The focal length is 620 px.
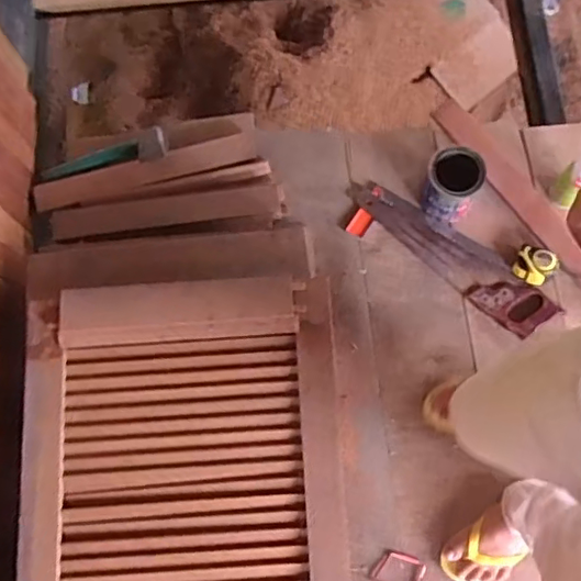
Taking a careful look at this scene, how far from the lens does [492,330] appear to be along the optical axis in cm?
122.4

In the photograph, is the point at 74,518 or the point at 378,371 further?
the point at 378,371

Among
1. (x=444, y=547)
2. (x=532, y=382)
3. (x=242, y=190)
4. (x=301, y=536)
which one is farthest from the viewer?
(x=242, y=190)

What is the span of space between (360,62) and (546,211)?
1212 millimetres

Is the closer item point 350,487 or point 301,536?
point 301,536

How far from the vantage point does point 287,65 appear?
2.103 m

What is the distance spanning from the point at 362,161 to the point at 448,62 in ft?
3.987

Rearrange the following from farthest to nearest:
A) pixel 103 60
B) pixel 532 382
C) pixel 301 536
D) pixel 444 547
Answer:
1. pixel 103 60
2. pixel 444 547
3. pixel 301 536
4. pixel 532 382

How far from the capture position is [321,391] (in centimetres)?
102.2

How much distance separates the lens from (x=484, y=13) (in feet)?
7.751

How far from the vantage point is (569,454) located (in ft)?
1.861

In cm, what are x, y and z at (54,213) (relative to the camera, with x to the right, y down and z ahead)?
(-48.6, -15.8, 129.7)

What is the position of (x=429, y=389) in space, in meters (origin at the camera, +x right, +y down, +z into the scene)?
(0.273, 0.193, 1.201)

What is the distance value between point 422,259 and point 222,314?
46.6cm

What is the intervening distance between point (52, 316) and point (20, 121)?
0.489 metres

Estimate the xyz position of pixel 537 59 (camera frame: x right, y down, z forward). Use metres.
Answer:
(0.581, -0.542, 1.468)

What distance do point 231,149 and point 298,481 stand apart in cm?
70.5

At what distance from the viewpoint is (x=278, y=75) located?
208.7 centimetres

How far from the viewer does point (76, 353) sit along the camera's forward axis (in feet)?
3.375

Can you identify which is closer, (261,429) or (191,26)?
(261,429)

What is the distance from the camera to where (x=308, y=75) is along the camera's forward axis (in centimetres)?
214.0

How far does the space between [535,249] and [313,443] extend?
60.2cm

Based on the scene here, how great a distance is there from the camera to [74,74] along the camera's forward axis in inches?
83.80
